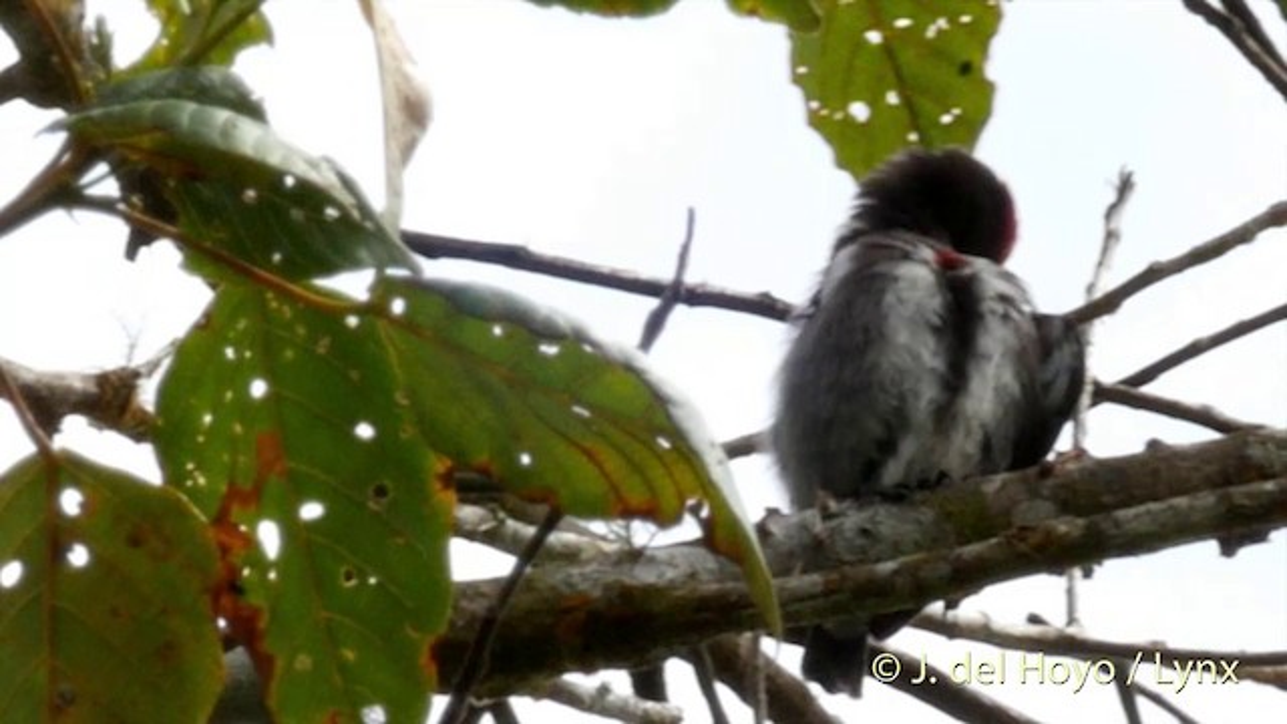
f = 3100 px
### Do you think the tree branch at <592, 274> or the thin twig at <1088, 346> is closer to the camera?
Options: the tree branch | the thin twig
the tree branch

### Work out how far the thin twig at <1088, 346> is from the tree branch at <592, 274>.
Options: 505 mm | 238 mm
238 mm

